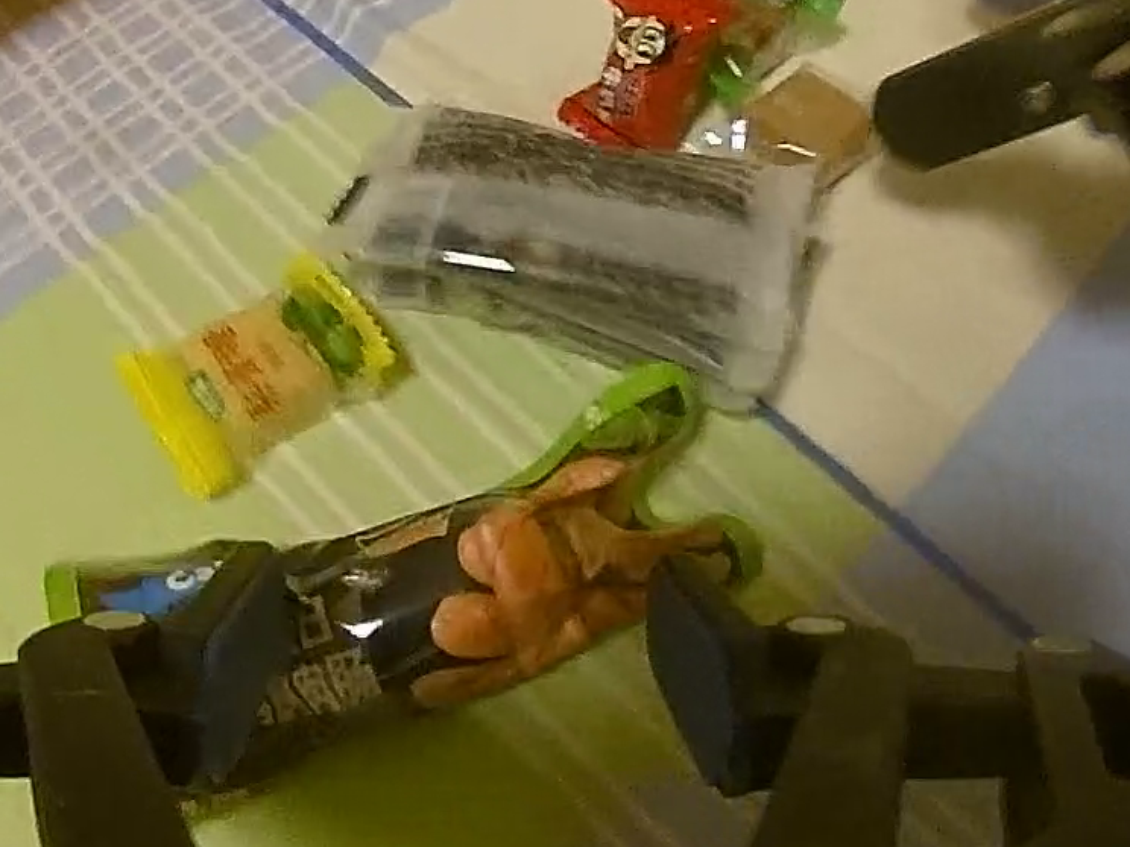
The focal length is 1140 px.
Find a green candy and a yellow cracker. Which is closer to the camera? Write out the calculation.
Green candy: pixel (770, 22), depth: about 23.0 cm
Yellow cracker: pixel (263, 381), depth: about 19.6 cm
Comparison: 19.6 < 23.0
Answer: yellow cracker
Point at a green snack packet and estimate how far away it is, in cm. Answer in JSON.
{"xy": [445, 597], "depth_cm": 15.5}
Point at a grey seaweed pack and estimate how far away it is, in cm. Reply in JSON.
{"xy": [579, 248], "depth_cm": 19.6}
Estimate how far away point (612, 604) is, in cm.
16.8
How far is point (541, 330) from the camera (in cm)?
20.3
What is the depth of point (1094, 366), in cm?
20.6
